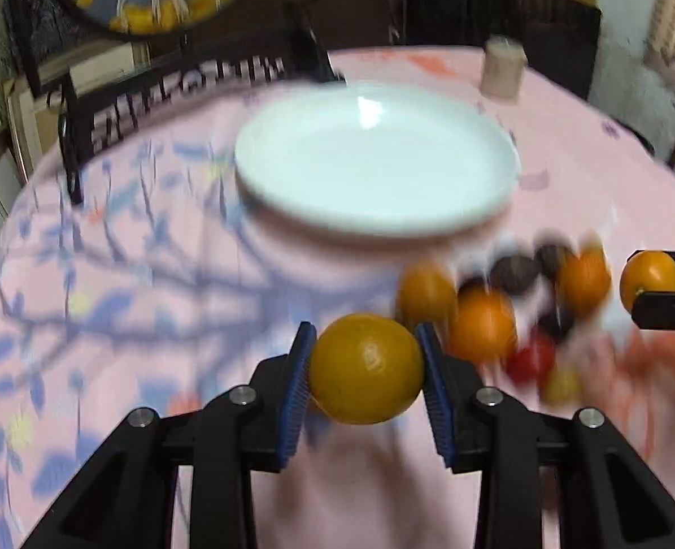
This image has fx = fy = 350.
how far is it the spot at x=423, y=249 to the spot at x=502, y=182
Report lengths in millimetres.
approx. 95 mm
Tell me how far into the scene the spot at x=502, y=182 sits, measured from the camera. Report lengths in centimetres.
approx. 25.9 cm
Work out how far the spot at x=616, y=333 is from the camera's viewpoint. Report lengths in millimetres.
approx. 189 mm
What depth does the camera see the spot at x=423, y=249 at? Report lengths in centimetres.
approx. 24.7 cm
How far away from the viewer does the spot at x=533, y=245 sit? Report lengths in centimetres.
approx. 24.9 cm
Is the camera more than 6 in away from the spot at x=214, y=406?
no
